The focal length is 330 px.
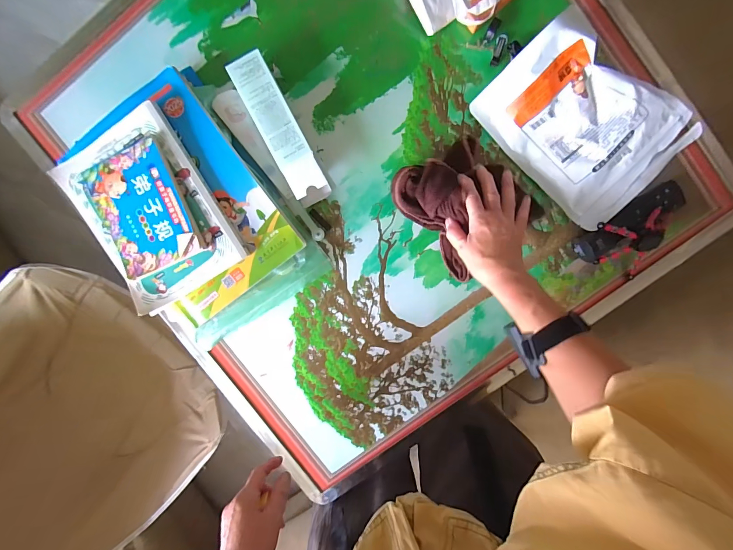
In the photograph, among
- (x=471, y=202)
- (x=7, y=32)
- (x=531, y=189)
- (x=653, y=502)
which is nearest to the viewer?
(x=653, y=502)

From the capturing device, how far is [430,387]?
0.512 m

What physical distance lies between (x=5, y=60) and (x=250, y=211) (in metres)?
1.481

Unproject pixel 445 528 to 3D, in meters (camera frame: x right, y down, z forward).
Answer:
(0.084, 0.270, 0.356)

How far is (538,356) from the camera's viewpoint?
0.354 metres

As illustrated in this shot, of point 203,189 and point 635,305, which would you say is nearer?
point 203,189

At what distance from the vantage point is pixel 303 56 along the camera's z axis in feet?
1.544

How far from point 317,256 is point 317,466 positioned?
0.339 m

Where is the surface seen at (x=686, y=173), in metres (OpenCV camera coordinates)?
(0.443, -0.140, 0.462)

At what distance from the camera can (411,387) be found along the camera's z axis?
513 mm

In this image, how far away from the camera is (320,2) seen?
45.7 centimetres

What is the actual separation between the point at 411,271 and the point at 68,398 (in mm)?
1062

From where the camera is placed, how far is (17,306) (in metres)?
0.788

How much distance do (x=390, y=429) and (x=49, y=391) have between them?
967 millimetres

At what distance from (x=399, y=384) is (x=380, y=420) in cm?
6.5

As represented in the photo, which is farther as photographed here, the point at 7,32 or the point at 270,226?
the point at 7,32

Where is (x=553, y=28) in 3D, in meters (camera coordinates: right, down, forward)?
(0.217, -0.285, 0.386)

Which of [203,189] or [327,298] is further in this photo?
[327,298]

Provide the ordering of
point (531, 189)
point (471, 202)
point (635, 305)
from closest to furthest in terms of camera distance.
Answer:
point (471, 202)
point (531, 189)
point (635, 305)

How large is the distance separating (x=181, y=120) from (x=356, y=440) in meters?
0.523

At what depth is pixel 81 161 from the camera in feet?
1.451

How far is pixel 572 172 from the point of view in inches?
17.60

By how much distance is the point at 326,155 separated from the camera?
485 millimetres
